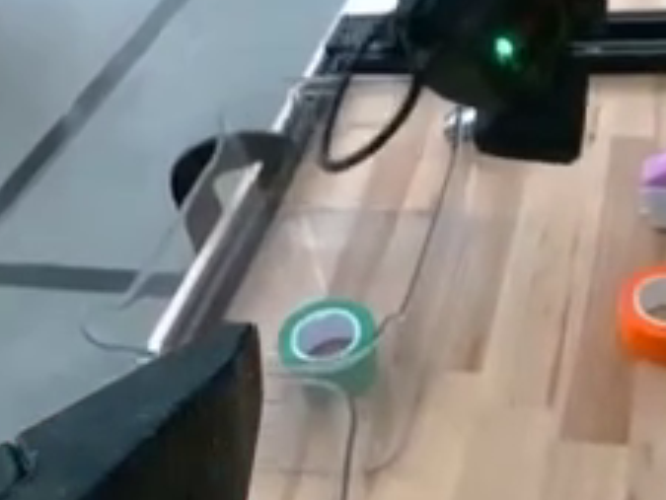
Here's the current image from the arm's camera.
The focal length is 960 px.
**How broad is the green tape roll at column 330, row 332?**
~2.4 in.

